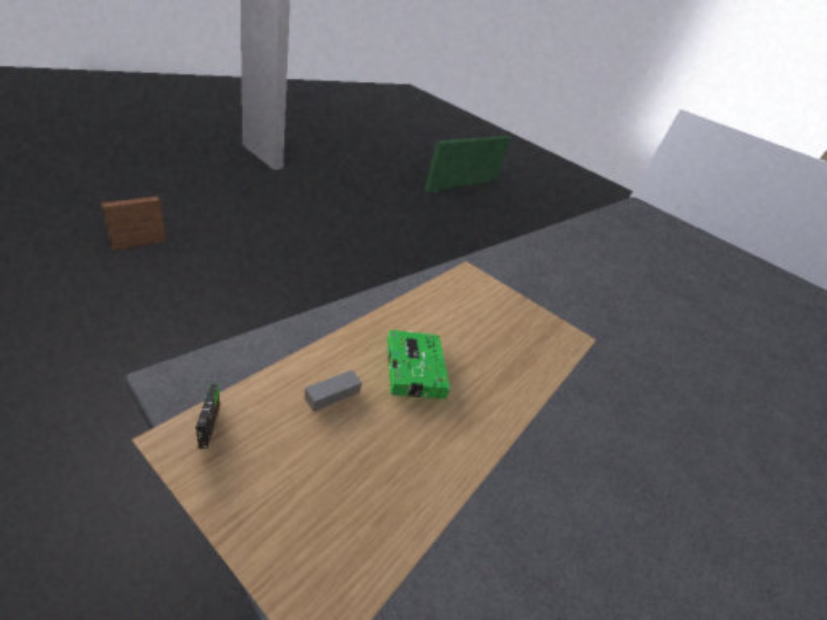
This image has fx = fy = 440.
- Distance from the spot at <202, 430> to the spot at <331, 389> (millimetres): 154 millimetres
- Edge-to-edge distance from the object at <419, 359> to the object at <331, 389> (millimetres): 42 millimetres
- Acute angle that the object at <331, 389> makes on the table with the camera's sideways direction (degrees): 38°
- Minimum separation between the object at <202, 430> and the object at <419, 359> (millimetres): 213 millimetres
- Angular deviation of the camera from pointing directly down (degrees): 53°
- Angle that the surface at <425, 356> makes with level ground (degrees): 0°
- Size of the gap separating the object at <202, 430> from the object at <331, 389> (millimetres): 98 millimetres
